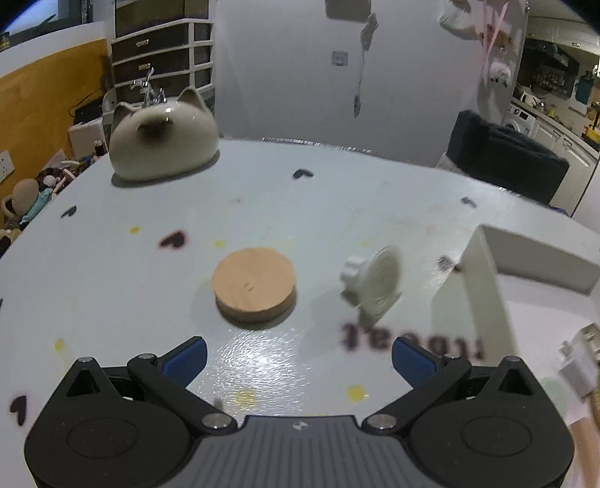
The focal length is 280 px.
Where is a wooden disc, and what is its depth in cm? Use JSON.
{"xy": [254, 287], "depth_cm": 21.2}
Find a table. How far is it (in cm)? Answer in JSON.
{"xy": [113, 300], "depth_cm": 21.1}
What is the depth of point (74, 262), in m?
0.24
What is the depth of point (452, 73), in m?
0.67
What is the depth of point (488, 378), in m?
0.08
